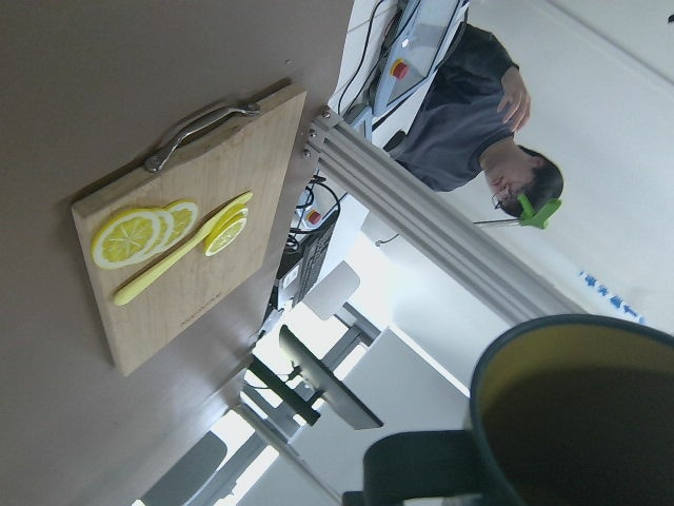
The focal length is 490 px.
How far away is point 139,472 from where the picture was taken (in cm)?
109.2

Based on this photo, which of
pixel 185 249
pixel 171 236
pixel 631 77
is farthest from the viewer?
pixel 631 77

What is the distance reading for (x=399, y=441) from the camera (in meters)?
0.126

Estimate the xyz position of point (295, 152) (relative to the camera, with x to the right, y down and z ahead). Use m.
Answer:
(-0.049, -0.121, 0.574)

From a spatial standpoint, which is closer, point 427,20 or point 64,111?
point 64,111

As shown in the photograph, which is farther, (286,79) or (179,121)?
(286,79)

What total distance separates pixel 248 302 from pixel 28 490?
403mm

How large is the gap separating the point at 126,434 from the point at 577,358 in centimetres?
83.7

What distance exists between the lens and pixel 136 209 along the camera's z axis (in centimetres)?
36.6

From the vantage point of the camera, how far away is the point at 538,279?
49.1 cm

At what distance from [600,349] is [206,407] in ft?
3.861

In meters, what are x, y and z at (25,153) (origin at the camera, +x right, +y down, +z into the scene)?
(-0.179, -0.059, 0.281)

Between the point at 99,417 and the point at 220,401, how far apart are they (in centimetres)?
66.1

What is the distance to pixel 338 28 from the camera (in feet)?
1.556

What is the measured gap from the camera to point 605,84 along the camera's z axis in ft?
6.974

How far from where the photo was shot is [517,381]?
0.505 feet

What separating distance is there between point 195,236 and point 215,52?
184 millimetres

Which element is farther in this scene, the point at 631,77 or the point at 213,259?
the point at 631,77

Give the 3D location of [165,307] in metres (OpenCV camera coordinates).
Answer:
(-0.191, 0.057, 0.546)

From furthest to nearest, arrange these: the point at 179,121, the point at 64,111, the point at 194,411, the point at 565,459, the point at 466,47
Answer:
the point at 466,47
the point at 194,411
the point at 179,121
the point at 64,111
the point at 565,459

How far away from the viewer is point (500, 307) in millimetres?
521

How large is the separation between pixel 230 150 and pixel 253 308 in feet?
1.747

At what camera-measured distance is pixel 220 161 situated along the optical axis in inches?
16.95
